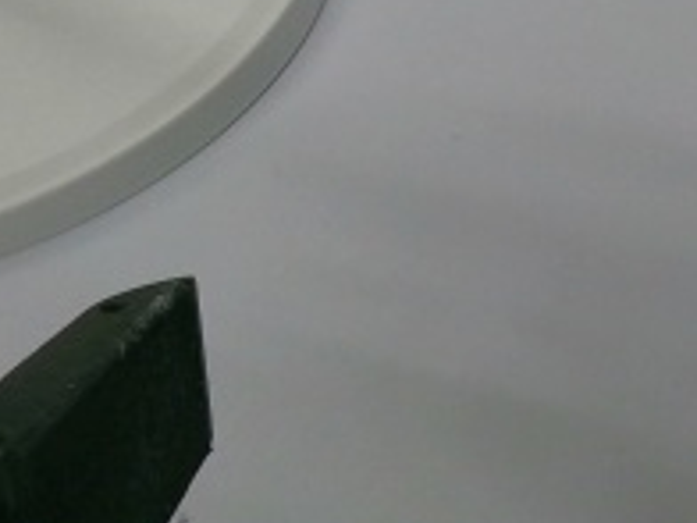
Give the depth of the surface at (254, 282) relative to the camera. Give it in mm. A rough figure will do. 156 mm.
Measure how far the surface at (26, 44) and the surface at (385, 40) are from each other. Give it in mm. A rough figure will do. 86 mm.
Of the surface at (254, 418) and the surface at (385, 40), which lies nearer to the camera? The surface at (254, 418).
Compute the depth of the surface at (115, 104) in camera coordinates. Give it in mm. A rough figure will do. 179 mm.
Where along the depth axis is the surface at (424, 172), counting from the camera (mm)? A rough figure will do. 163 mm.
